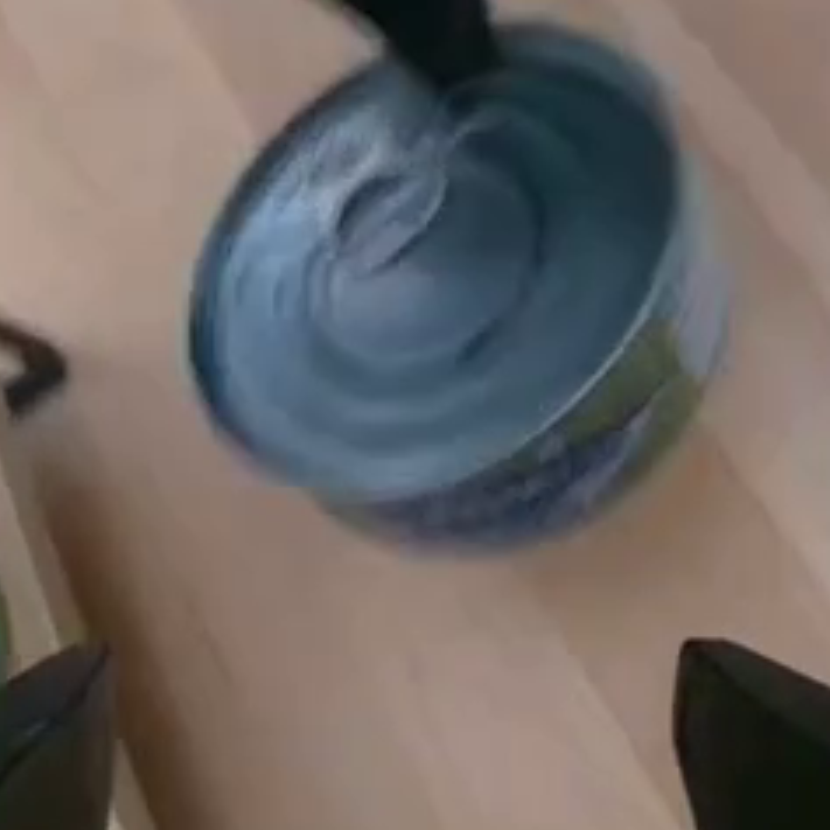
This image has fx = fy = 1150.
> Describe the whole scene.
A round metal can with a ring-pull lid is tilted above or on a pale wooden surface, with a dark object touching its upper rim. Two dark gripper fingers show at the bottom corners, and a small dark hooked shape is at the left edge. The image is somewhat blurry.
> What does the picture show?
A tilted ring-pull can over a light wood surface, seen between two dark gripper fingers.
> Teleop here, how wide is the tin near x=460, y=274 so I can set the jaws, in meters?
0.083 meters
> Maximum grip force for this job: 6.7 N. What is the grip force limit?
6.7 N
